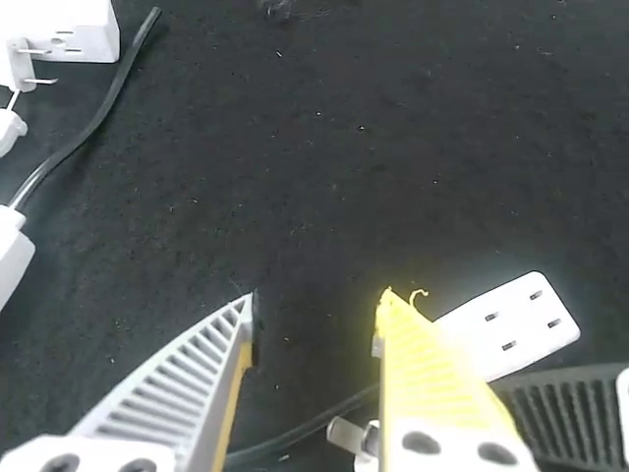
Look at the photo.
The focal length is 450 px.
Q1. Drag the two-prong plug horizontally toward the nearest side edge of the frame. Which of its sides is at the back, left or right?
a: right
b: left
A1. a: right

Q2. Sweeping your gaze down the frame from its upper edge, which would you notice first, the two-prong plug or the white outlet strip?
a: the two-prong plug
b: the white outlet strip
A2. a: the two-prong plug

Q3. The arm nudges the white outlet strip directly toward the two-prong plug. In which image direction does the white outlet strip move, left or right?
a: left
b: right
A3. a: left

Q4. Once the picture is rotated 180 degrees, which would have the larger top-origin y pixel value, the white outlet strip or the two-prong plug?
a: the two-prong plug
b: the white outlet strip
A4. a: the two-prong plug

